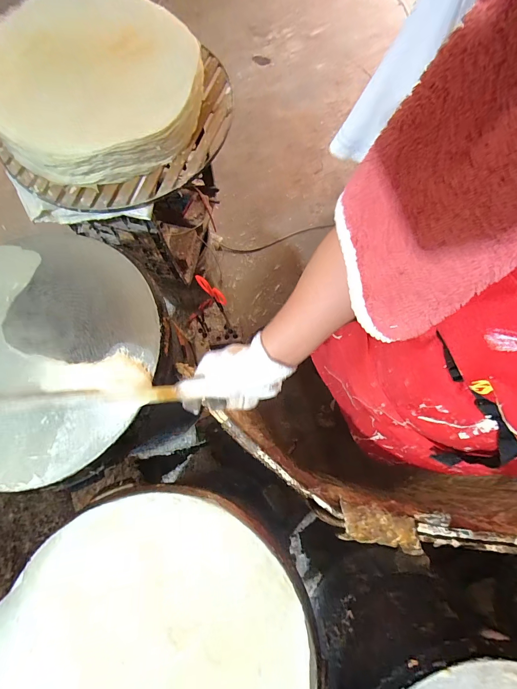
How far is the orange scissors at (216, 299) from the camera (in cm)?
105.9
